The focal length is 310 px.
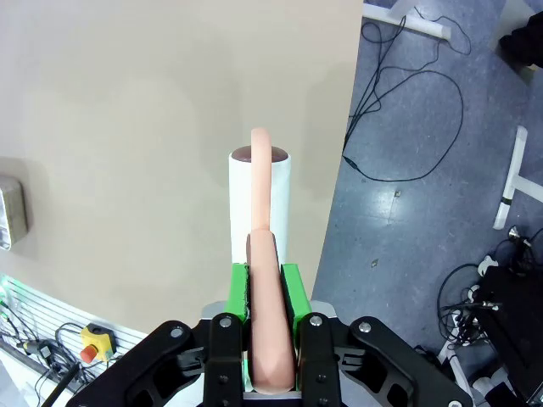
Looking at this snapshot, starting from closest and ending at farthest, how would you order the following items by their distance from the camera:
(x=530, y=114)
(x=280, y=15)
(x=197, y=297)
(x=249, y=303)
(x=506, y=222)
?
(x=249, y=303) → (x=280, y=15) → (x=197, y=297) → (x=530, y=114) → (x=506, y=222)

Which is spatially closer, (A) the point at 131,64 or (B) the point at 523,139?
(A) the point at 131,64

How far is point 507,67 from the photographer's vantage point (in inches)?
38.37

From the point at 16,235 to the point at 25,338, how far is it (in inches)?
27.89

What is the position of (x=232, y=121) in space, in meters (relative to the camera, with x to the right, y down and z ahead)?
(-0.046, -0.102, 0.350)

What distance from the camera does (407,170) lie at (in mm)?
1180

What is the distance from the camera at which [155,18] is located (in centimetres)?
31.8

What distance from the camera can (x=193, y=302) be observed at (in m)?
0.433

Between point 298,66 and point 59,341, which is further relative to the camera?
point 59,341

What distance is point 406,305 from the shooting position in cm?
137.0

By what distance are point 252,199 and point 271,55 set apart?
0.218m

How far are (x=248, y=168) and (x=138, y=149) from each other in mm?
247

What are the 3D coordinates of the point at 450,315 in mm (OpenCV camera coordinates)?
(932, 564, 1363)

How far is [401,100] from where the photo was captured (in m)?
1.098

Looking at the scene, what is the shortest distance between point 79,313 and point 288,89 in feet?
2.519

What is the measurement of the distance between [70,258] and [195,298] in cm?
23.8

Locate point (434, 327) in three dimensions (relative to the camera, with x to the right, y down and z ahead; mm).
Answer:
(861, 633, 1394)

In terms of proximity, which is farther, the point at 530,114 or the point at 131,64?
the point at 530,114

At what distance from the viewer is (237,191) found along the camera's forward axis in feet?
0.666

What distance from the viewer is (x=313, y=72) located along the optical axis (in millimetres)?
323

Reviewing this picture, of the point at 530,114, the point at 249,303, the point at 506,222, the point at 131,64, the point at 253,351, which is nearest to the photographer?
the point at 253,351

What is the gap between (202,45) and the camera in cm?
32.5

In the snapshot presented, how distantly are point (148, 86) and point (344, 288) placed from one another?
1254 millimetres
